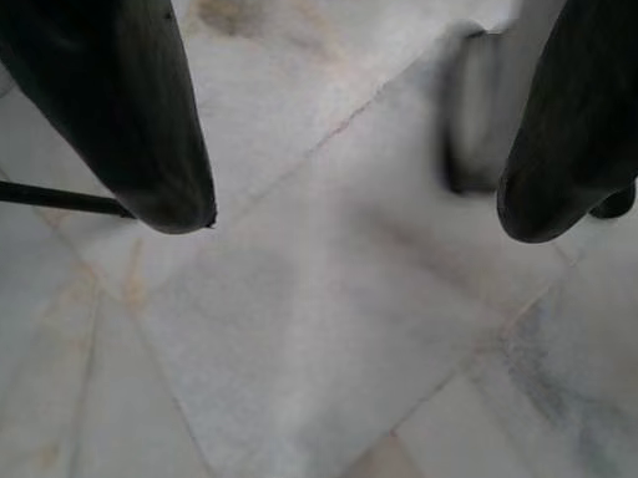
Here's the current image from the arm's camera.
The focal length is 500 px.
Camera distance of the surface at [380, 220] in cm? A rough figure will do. ~60 cm
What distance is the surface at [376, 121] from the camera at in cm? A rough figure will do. ~61 cm
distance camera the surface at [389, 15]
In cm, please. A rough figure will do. ~61 cm
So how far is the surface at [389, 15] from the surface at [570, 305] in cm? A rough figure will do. ~42 cm
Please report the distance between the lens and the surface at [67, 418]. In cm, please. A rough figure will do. ~60 cm
